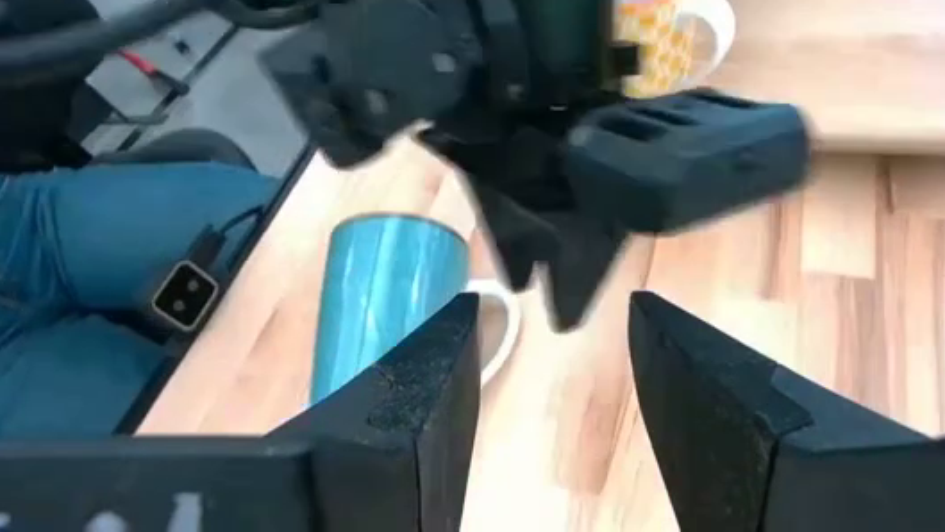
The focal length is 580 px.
Prompt: On a centred gripper, which side is a bumper pad against the yellow-patterned mug at pixel x=676, y=20 least needed, right or left?
Response: left

Prompt: Taking rightward in the camera view as positive, is the sideways position of the yellow-patterned mug at pixel x=676, y=20 minus that of the gripper positive or negative?
Response: positive

Prompt: Which direction in the camera image, left or right, would you advise sending the gripper so it ends up nearer the white handle at pixel x=708, y=8?
Response: right

Prompt: Seen from the wrist camera, if the white handle at pixel x=708, y=8 were carried over to a box held by the gripper, which way would the white handle at pixel x=708, y=8 move, right or left?
Response: left

